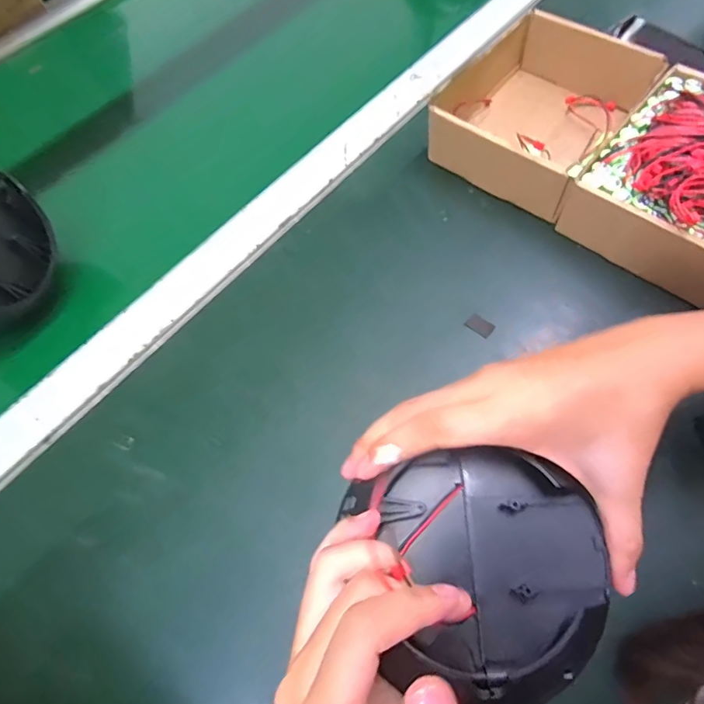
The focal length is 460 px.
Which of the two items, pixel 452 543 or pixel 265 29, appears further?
pixel 265 29

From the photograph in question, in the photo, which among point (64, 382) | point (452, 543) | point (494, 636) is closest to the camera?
point (494, 636)

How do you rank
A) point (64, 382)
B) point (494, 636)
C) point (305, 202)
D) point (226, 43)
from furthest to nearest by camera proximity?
point (226, 43) → point (305, 202) → point (64, 382) → point (494, 636)

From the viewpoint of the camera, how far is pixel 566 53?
1.349ft

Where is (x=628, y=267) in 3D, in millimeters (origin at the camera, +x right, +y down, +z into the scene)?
(215, -66, 338)

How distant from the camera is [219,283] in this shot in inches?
14.98

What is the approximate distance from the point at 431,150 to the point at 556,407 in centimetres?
29.2

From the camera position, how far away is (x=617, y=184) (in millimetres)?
317

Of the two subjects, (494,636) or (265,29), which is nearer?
(494,636)

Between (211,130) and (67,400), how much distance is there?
65.4 centimetres

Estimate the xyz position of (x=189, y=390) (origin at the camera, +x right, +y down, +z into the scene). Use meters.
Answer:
(-0.118, 0.028, 0.344)

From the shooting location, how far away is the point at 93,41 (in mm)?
704

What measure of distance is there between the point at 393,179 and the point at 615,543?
0.32 meters

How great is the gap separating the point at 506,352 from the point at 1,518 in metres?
0.35

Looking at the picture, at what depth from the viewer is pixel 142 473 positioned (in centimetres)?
31.9

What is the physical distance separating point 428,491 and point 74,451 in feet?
0.85

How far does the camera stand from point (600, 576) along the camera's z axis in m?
0.20

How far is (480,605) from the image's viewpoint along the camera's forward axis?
20.1 centimetres

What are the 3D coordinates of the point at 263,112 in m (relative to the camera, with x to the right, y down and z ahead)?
(-0.162, -0.448, 0.856)

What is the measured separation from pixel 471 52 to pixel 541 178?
0.730 feet

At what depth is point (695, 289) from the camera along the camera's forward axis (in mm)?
310

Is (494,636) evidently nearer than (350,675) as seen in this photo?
No

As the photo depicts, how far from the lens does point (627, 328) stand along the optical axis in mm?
215
